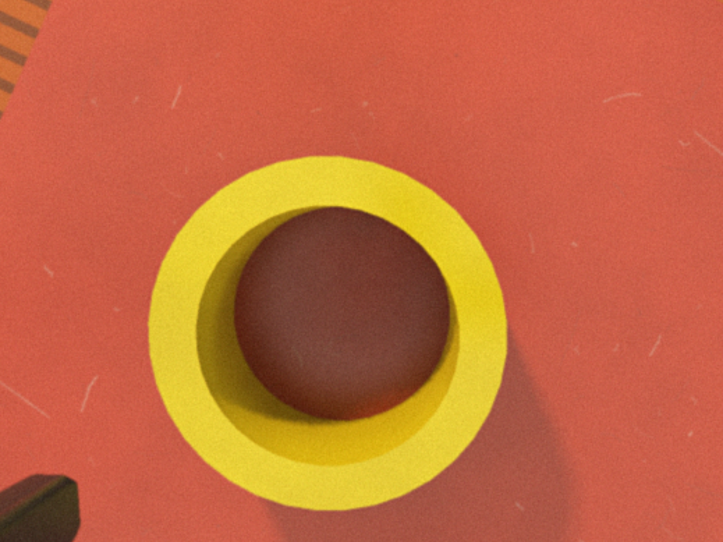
Q: what depth is the surface at 236,443 at
[1] 22.1 centimeters [2] 35.0 centimeters
A: [1]
Q: How far into the scene is the surface at 530,80, counting from the camera?
[1] 192.3 centimeters [2] 98.0 centimeters [3] 25.4 centimeters [4] 49.9 centimeters
A: [3]
Q: i need the depth for the surface at 648,170
[1] 53.0 centimeters [2] 25.4 centimeters
A: [2]
Q: Less than 50 centimeters from the camera: is that where the surface at 486,2 is?
[1] Yes [2] No
A: [1]
Q: What's the distance between the surface at 486,2 and the surface at 641,484?
[1] 8.6 centimeters [2] 17.7 centimeters [3] 4.2 centimeters
A: [2]
